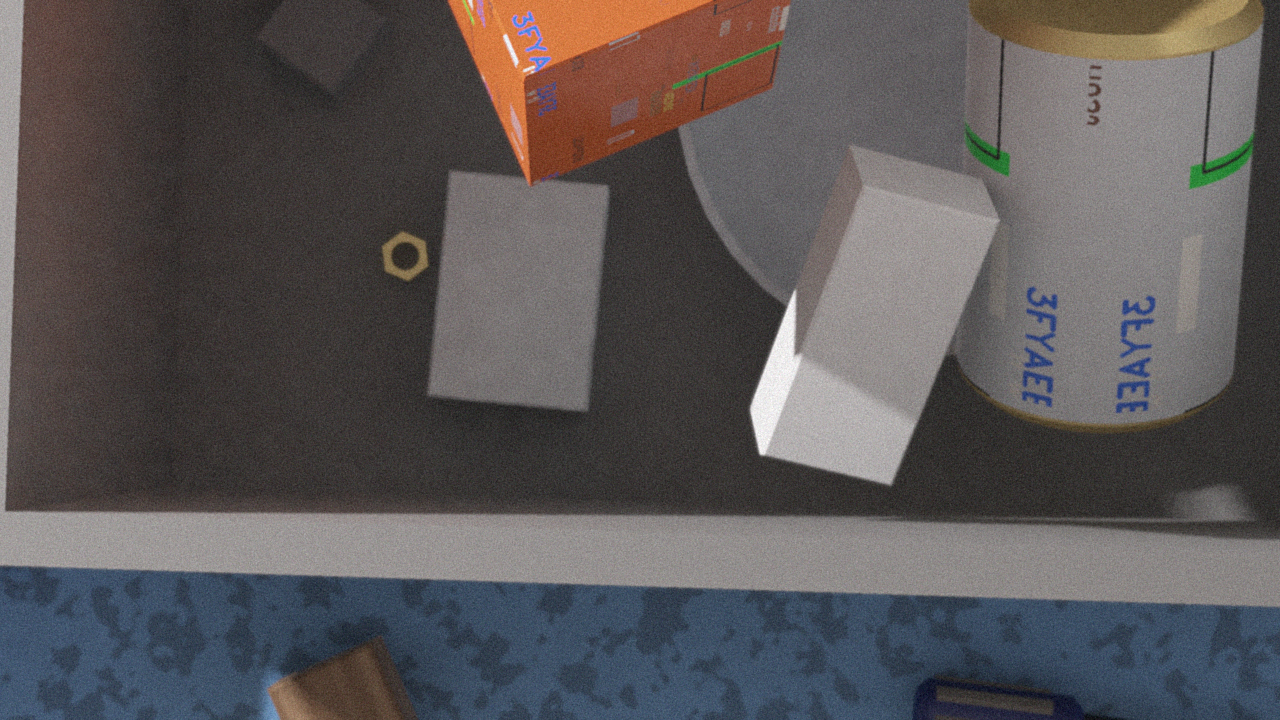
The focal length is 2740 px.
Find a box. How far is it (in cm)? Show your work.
Position in the image: (518, 291)
Endpoints: (438, 283), (599, 298)
Span in pixels = sqrt((599 - 438)^2 + (298 - 283)^2) = 162 px
True span: about 4.6 cm
Distance = focal length * true span / span in pixels = 2740 * 4.6 / 162 = 77.8 cm
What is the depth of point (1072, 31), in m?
0.67
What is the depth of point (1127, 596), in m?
0.61
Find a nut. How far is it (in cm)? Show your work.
Position in the image: (394, 245)
Endpoints: (383, 246), (429, 266)
Span in pixels = sqrt((429 - 383)^2 + (266 - 246)^2) = 50 px
True span: about 1.5 cm
Distance = focal length * true span / span in pixels = 2740 * 1.5 / 50 = 82.2 cm
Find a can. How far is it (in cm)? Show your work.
Position in the image: (1109, 205)
Endpoints: (996, 210), (1245, 218)
Span in pixels = sqrt((1245 - 996)^2 + (218 - 210)^2) = 249 px
True span: about 6.4 cm
Distance = focal length * true span / span in pixels = 2740 * 6.4 / 249 = 70.4 cm
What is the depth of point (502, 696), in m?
0.83
